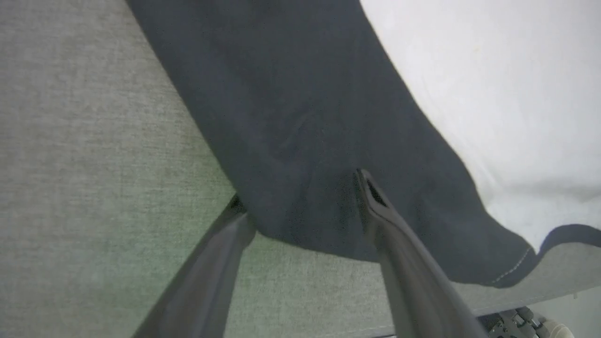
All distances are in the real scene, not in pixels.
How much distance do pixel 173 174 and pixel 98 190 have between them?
1.13 inches

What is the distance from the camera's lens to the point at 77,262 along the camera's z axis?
3.49 inches

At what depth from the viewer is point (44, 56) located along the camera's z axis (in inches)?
3.29

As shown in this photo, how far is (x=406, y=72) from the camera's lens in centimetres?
11.9

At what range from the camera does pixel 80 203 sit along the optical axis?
0.088 metres

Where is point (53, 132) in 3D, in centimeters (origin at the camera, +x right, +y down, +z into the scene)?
(-9.5, -1.1, 8.5)

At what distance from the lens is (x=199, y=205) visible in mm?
100

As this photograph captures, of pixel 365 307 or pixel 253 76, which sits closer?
pixel 253 76

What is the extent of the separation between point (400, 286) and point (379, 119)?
7.9 centimetres

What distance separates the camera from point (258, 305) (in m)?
0.122

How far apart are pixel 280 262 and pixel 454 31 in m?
0.157

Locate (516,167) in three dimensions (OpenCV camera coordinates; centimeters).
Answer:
(14.5, 0.5, 14.8)

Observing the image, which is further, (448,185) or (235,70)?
(448,185)

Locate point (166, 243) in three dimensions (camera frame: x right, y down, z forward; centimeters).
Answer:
(-5.7, 3.6, 9.7)

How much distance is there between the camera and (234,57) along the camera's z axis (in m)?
0.098

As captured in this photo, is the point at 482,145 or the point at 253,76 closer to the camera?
the point at 253,76

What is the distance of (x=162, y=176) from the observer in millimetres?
95

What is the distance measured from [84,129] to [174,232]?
5.4 centimetres

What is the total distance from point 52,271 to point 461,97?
0.216 meters

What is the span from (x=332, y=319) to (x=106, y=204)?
0.133 metres

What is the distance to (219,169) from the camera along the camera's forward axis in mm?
100
